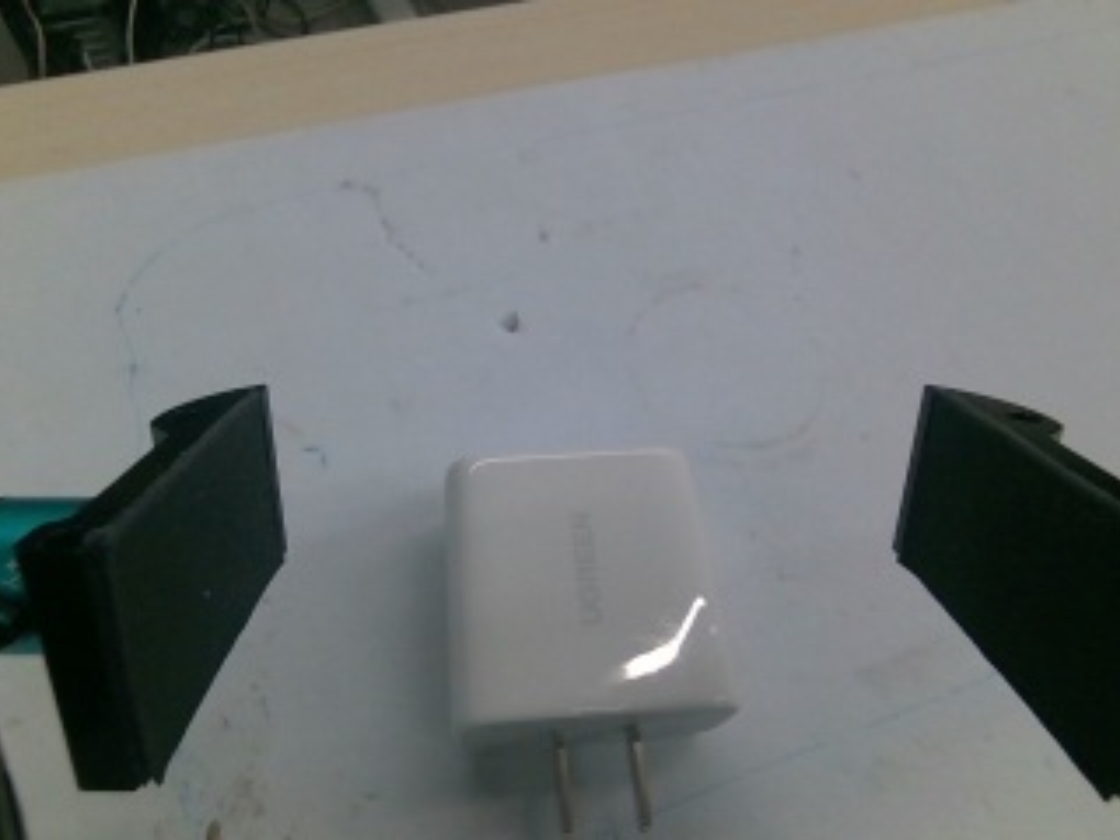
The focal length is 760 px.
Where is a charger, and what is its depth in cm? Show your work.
Location: (586, 638)
Endpoints: (452, 648), (718, 635)
Apparent size = sqrt((718 - 452)^2 + (648 - 635)^2) = 266 px
Actual size ≈ 4.3 cm
Distance from the camera = focal length * actual size / apparent size = 760 * 4.3 / 266 = 12.3 cm
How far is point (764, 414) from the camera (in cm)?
18.3
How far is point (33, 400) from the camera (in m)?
0.177
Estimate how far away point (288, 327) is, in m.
0.191
